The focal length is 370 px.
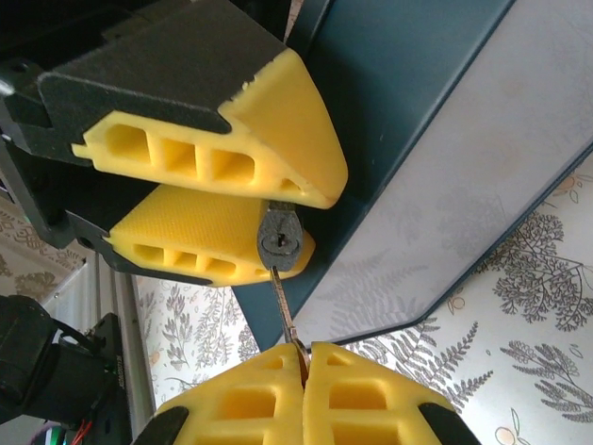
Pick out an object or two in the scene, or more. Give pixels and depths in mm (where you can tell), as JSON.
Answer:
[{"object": "key", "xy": [286, 312]}, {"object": "padlock", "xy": [280, 241], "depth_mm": 111}, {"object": "painted box", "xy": [417, 119], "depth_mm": 102}]

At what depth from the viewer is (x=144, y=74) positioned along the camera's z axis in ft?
0.26

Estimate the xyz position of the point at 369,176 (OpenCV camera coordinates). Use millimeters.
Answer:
(23, -14, 115)

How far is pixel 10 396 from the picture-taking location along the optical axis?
0.29 m

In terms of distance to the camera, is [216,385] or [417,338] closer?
[216,385]

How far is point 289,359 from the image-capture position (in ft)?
0.27

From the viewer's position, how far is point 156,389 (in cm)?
33.7

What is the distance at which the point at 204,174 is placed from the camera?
0.09m

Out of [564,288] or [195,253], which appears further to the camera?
[564,288]

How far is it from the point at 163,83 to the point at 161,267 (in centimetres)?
6.7

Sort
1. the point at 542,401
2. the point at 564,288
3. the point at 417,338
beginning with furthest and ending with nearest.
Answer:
the point at 417,338, the point at 564,288, the point at 542,401

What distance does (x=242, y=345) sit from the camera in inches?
12.12

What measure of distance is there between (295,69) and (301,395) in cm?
7.6

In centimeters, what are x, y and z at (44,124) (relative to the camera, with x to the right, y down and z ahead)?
(-5.6, -2.2, 8.1)

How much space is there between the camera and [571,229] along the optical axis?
21.2 cm

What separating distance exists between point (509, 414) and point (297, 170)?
0.18m

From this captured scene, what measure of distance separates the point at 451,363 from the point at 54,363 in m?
0.33

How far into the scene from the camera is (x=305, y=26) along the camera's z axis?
133 mm
